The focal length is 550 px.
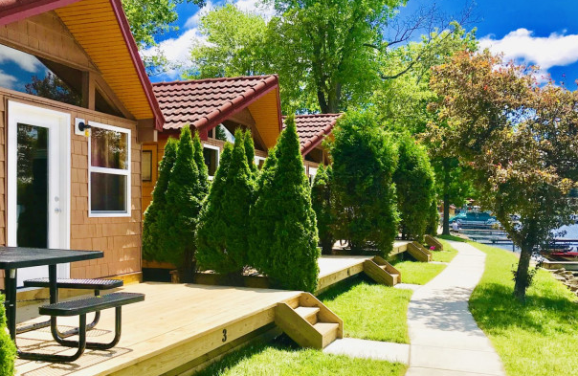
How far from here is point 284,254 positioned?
7.52m

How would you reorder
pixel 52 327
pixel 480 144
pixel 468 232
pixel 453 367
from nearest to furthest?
pixel 52 327 → pixel 453 367 → pixel 480 144 → pixel 468 232

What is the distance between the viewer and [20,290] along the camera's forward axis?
5949mm

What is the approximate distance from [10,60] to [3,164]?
1.22m

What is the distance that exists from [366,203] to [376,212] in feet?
1.04

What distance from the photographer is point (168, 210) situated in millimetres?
8344

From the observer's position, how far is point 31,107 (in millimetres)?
6325

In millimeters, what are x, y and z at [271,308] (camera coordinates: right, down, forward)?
(-203, 1379, 6229)

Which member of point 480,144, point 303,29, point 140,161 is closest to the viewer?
point 140,161

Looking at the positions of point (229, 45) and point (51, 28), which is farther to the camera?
point (229, 45)

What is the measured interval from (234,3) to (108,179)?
113 ft

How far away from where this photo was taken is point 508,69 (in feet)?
32.9

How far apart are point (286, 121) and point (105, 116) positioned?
101 inches

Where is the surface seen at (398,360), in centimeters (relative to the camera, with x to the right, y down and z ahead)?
(119, 187, 593)

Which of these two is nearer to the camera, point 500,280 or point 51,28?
point 51,28

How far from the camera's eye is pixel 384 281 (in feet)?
37.2

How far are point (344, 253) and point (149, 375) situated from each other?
30.2 ft

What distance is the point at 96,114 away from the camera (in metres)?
7.44

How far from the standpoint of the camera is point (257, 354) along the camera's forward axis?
5824 mm

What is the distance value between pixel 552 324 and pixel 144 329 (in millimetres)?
6300

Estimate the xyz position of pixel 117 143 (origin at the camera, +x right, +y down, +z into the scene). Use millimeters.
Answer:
(-2501, -640, 7909)

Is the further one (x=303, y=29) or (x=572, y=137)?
(x=303, y=29)

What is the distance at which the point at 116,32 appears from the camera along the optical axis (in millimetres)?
7212
